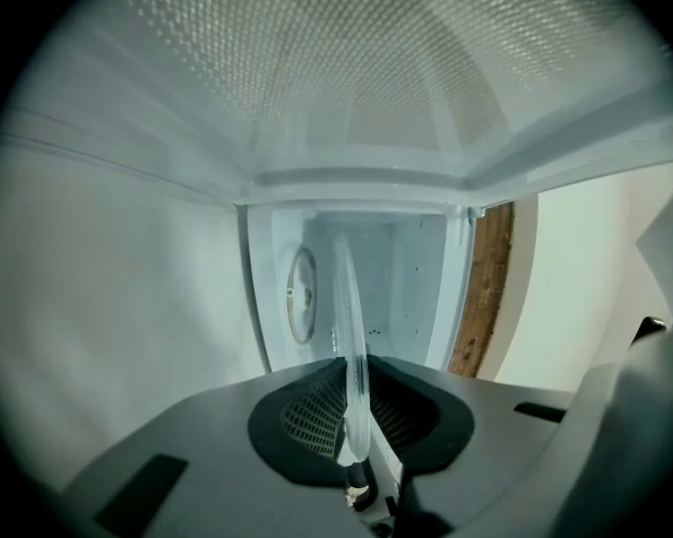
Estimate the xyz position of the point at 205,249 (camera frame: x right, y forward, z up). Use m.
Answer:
(-0.132, 0.151, 0.020)

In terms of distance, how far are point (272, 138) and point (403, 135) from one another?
67mm

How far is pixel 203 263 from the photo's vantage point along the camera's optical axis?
0.492 ft

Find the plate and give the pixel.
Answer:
(348,323)

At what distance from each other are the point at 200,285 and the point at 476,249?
2.274 ft

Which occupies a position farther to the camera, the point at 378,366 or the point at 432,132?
the point at 378,366

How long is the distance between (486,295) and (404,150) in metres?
0.682

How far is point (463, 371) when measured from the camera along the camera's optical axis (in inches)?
21.48

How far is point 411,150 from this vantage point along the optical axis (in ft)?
0.259

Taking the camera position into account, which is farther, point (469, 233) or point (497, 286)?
point (497, 286)

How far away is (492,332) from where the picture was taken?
0.437 metres

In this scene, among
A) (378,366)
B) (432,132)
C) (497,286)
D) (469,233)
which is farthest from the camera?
(497,286)

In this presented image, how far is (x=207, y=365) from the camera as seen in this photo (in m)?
0.148

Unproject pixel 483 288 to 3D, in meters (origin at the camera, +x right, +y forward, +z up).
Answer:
(0.533, 0.496, -0.071)

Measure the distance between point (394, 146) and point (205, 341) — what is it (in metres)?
0.232

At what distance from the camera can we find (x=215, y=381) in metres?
0.155

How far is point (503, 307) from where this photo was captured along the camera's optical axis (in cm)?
40.3

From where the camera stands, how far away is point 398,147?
7.8cm
